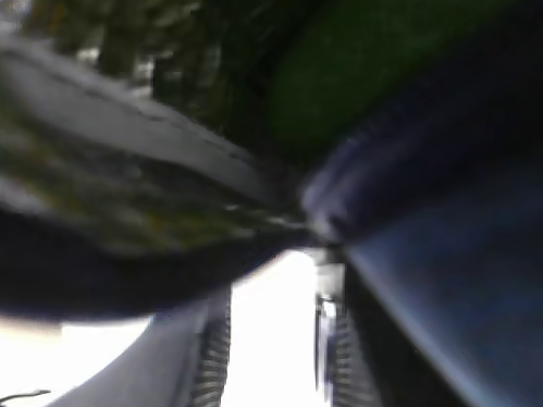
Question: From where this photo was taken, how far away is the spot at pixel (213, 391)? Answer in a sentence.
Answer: In camera coordinates, the spot at pixel (213, 391) has a depth of 0.099 m.

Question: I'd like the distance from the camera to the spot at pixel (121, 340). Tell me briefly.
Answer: The spot at pixel (121, 340) sits 0.218 m from the camera.

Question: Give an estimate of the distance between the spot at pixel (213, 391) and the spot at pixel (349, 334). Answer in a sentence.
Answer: As the crow flies, the spot at pixel (213, 391) to the spot at pixel (349, 334) is 0.028 m.

